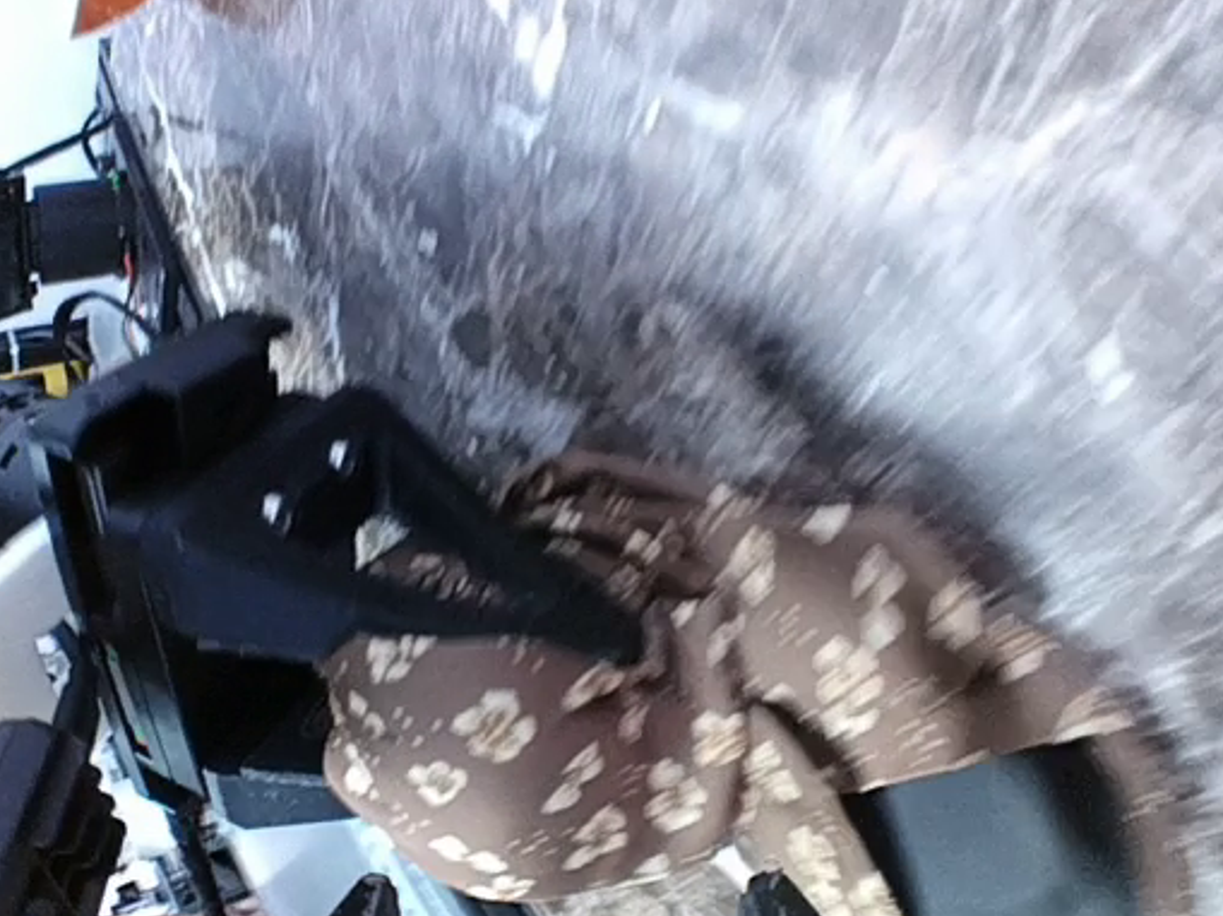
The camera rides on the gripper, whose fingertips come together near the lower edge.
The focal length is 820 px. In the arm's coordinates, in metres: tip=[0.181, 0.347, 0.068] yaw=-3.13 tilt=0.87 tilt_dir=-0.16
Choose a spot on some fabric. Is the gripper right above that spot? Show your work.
Fabric: pixel (827, 662)
Spot straight below the gripper: (816, 750)
Error right in the image ≈ 0.000 m
Error up in the image ≈ 0.017 m
Image right, in the arm's axes = (cos(yaw), sin(yaw)) = (cos(-3.13), sin(-3.13)) = (-1.000, -0.012)
Image up, in the arm's axes = (-sin(yaw), cos(yaw)) = (0.012, -1.000)
Move = error right × image right + error up × image up = 0.000 × (-1.000, -0.012) + 0.017 × (0.012, -1.000) = (0.000, -0.017) m
Goal = tip + move = (0.181, 0.347) + (0.000, -0.017) = (0.181, 0.330) m
Distance to move = √(0.000² + (-0.017)²) = 0.017 m
Lined up (within 0.02 m)? 0.017 < 0.02, so yes
